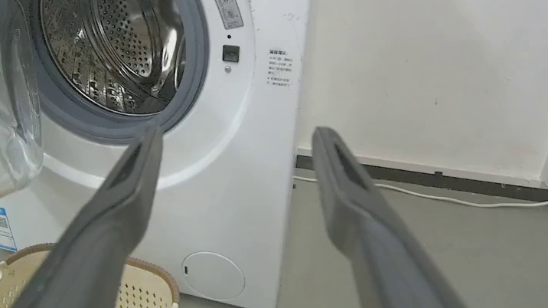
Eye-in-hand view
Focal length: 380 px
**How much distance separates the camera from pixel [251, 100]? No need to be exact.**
Close to 20 inches.

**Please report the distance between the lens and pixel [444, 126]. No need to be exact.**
41 inches, roughly.

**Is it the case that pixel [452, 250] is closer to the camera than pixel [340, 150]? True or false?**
False.

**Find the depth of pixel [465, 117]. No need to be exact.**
Somewhere near 41 inches.

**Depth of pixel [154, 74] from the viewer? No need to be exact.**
About 36 inches.

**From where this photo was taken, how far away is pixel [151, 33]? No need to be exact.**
Depth: 34 inches.

